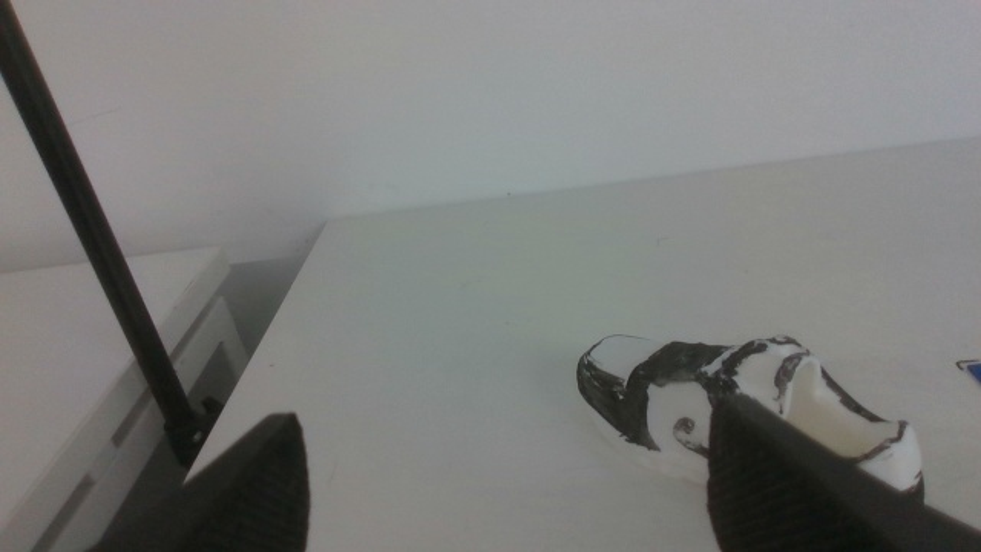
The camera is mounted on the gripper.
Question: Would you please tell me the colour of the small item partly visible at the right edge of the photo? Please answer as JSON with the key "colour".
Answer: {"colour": "blue, with a dark edge"}

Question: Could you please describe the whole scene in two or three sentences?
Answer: Two dark gripper fingers reach in from the bottom of the view over a plain white surface set against a pale wall. A hand-painted, shoe-shaped object lies on the surface towards the right, partly hidden by one finger, and a small item is just visible at the right edge. On the left, a slanting pole stands in front of another white piece of furniture, with a gap between it and the main surface.

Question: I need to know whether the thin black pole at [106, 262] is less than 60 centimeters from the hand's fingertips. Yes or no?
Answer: yes

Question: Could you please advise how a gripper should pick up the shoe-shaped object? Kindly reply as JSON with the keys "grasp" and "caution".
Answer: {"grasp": "Close the fingers gently across its narrower width, one on each side of the body.", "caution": "Use light force, as the thin rim around the opening could be fragile and the painted surface could be scratched."}

